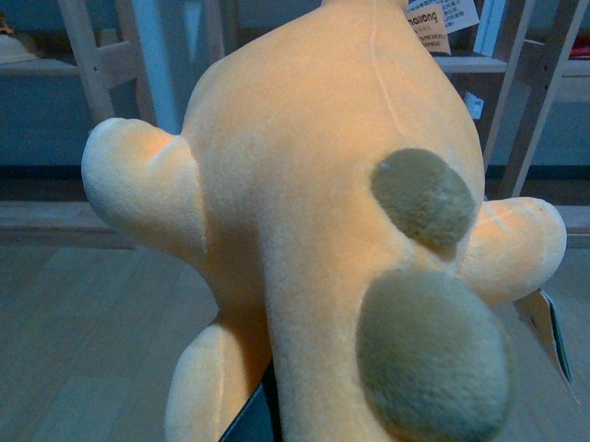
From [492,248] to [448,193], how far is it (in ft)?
0.250

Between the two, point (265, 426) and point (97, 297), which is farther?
point (97, 297)

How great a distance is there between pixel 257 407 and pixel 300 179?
1.72 inches

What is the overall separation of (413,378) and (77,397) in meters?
0.807

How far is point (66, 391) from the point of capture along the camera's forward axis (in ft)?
2.242

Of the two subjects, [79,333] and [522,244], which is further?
[79,333]

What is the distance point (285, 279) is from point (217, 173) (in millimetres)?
45

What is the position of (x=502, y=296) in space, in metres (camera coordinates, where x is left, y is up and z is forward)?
(-0.074, -0.025, 0.129)

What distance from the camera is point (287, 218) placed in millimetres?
71

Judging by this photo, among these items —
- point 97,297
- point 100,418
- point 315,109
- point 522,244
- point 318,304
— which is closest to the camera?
point 318,304

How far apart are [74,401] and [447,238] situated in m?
0.808

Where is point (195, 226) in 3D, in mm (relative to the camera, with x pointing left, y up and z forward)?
(28, 0, 104)

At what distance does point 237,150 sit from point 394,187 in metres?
0.047

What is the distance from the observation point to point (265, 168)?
84 mm

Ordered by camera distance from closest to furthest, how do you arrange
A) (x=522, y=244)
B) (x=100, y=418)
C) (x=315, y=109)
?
(x=315, y=109), (x=522, y=244), (x=100, y=418)

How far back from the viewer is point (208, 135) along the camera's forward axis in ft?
0.349

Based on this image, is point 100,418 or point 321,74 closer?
point 321,74

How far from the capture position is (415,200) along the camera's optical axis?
0.061 metres

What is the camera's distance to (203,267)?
112 millimetres

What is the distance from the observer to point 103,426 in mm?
626

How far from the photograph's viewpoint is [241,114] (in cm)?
10.0

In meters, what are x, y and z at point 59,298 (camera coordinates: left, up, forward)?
(0.575, -0.181, 0.888)

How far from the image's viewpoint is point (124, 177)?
10.3 cm
